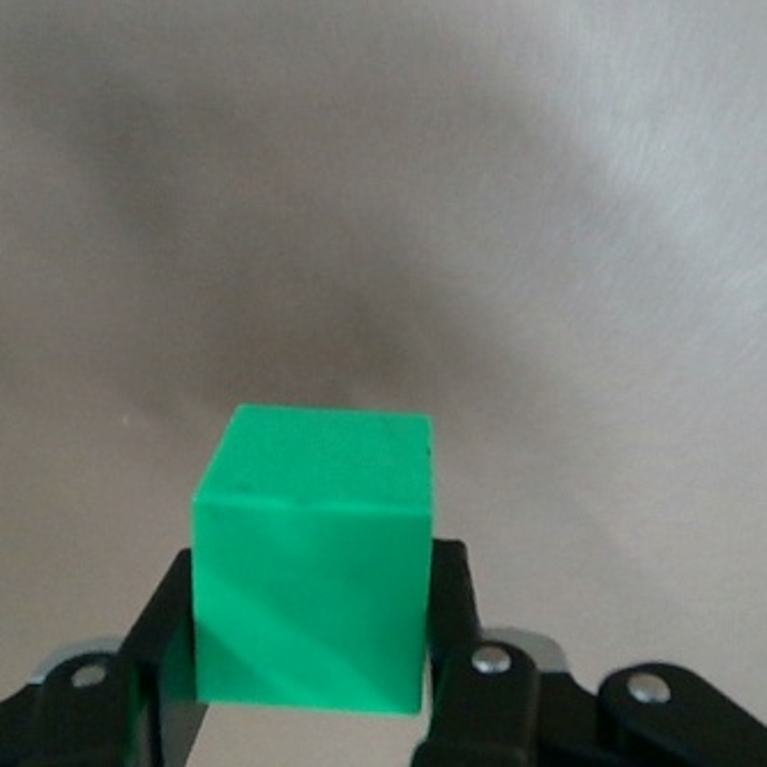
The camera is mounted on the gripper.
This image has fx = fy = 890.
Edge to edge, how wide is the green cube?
0.033 m

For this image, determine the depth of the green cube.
0.123 m

